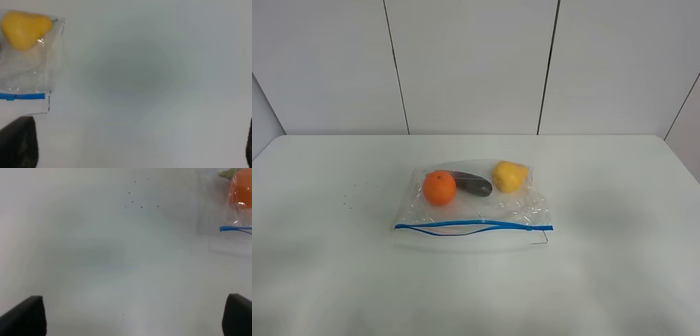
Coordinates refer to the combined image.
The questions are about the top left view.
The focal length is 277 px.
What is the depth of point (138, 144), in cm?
41.9
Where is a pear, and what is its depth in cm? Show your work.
Position in the image: (24, 28)
Opposite edges: (22, 50), (28, 12)
Size in pixels = √((28 − 22)² + (50 − 12)²) = 38 px
Actual size ≈ 6.8 cm
Depth = focal length × actual size / size in pixels = 277 × 6.8 / 38 = 49.6 cm
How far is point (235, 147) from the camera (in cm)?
40.8
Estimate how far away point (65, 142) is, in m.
0.427
